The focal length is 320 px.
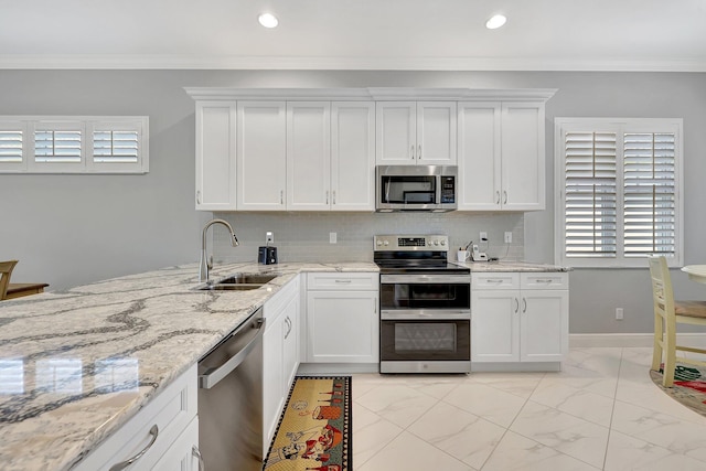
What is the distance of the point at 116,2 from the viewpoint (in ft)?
8.22

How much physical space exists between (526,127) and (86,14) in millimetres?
3871

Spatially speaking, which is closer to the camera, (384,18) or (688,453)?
(688,453)

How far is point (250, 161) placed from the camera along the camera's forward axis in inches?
116

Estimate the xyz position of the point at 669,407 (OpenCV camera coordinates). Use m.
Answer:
(2.13, 1.16, 2.18)

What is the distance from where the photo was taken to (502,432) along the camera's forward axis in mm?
1928

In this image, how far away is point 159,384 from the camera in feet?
2.15

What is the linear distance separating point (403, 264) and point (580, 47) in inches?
105

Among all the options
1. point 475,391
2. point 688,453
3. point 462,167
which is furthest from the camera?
point 462,167

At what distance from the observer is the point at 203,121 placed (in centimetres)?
292

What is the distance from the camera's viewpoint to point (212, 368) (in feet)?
3.17

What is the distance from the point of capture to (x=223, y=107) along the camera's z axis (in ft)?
9.62

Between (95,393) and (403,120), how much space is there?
9.43ft

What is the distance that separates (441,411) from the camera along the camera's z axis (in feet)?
7.06

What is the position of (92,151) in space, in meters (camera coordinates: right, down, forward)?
(-2.60, -0.83, 3.22)

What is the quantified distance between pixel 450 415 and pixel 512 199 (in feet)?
6.33

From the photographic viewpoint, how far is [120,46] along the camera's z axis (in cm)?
306

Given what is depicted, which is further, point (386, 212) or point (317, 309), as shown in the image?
point (386, 212)

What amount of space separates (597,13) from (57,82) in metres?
4.97

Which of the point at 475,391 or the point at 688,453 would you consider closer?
the point at 688,453

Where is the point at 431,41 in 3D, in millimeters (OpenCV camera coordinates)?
(724, -1783, 2971)

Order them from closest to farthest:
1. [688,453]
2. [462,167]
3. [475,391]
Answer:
[688,453] < [475,391] < [462,167]

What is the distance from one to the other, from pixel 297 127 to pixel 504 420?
2.77 meters
